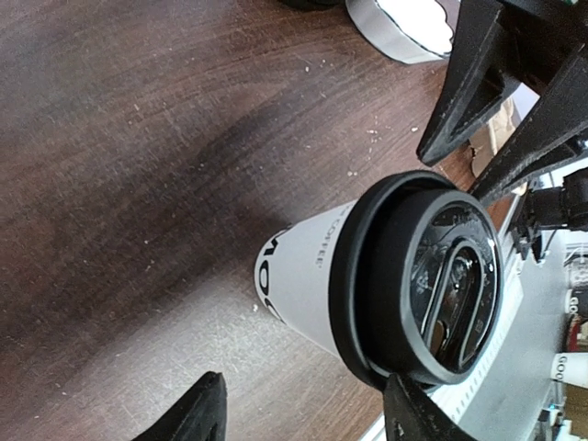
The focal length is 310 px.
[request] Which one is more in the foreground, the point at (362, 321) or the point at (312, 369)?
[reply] the point at (362, 321)
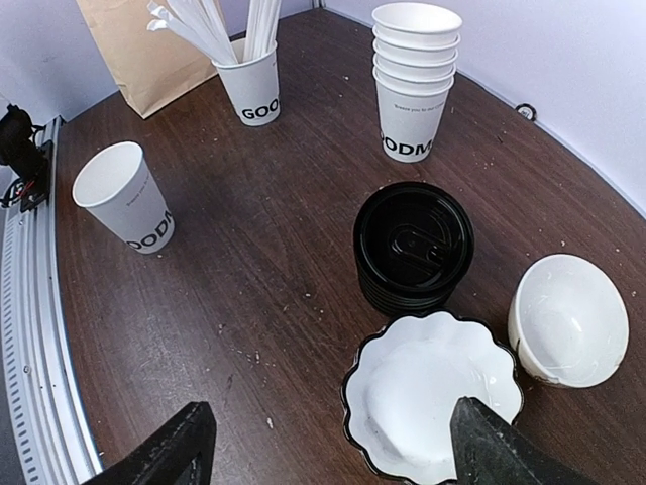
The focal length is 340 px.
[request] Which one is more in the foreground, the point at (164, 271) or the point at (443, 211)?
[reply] the point at (443, 211)
